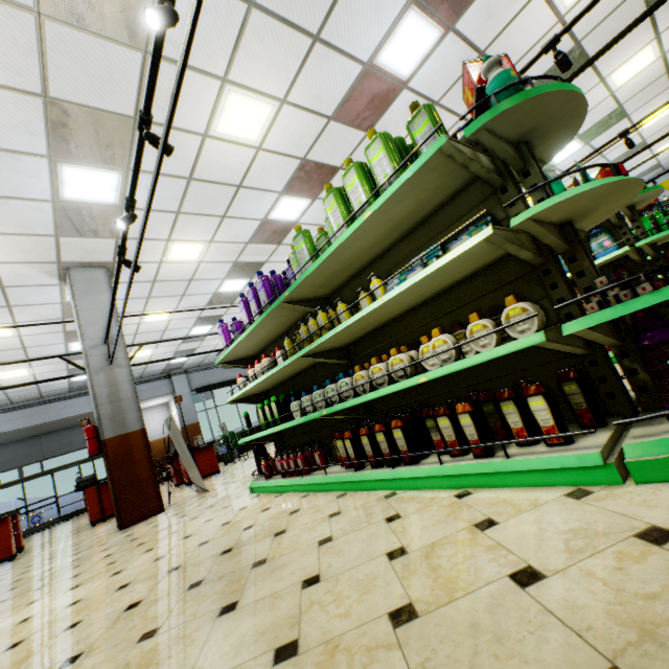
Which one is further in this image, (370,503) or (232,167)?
(232,167)

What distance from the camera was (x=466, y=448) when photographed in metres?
2.06

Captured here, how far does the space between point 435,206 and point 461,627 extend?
7.96 feet

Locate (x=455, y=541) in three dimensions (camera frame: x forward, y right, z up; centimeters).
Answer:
(151, 55, -94)

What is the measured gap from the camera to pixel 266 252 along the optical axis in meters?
8.73

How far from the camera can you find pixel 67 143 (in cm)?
430

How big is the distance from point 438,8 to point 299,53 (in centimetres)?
190

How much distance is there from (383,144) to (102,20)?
333 cm

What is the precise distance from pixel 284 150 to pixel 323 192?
1.62 m

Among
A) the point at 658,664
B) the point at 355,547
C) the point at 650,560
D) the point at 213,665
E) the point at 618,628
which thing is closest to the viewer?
the point at 658,664

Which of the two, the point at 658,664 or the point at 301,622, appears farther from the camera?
the point at 301,622

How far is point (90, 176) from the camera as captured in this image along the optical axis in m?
4.86

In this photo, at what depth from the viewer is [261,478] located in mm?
4641

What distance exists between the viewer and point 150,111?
2590 millimetres

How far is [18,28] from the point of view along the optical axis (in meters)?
3.14

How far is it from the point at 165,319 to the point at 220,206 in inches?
217

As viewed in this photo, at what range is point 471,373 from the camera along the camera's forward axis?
2574mm

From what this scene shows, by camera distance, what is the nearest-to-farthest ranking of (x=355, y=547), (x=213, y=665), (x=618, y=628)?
1. (x=618, y=628)
2. (x=213, y=665)
3. (x=355, y=547)

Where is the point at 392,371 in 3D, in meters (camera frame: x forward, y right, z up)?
(2.42, 0.42, -0.27)

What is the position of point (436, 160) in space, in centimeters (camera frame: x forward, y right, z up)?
(197, 60, 103)

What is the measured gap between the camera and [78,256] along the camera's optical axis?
21.0 feet

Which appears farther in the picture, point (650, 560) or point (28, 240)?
point (28, 240)

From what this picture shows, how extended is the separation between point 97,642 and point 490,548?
2131mm
